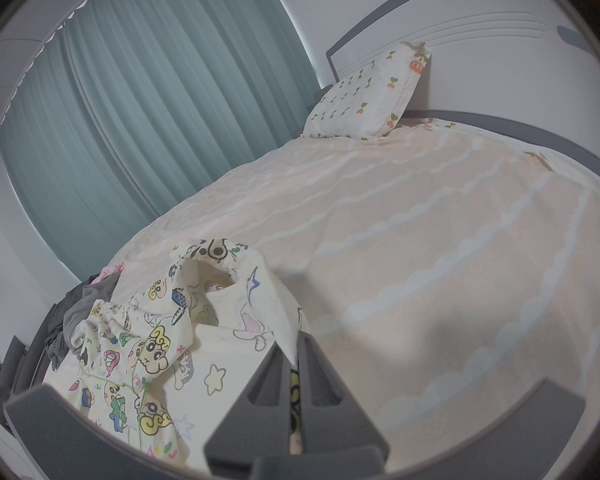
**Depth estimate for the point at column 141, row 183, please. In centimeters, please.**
The camera is 112.1cm from the point at column 141, row 183.

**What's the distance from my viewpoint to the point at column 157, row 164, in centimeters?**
It's roughly 110.9cm from the lens.

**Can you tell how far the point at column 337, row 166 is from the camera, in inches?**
Approximately 14.5in.

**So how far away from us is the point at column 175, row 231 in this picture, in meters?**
Depth: 0.526m.

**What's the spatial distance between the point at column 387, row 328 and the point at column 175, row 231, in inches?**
Somewhere around 25.2in.

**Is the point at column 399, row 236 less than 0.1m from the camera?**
No.

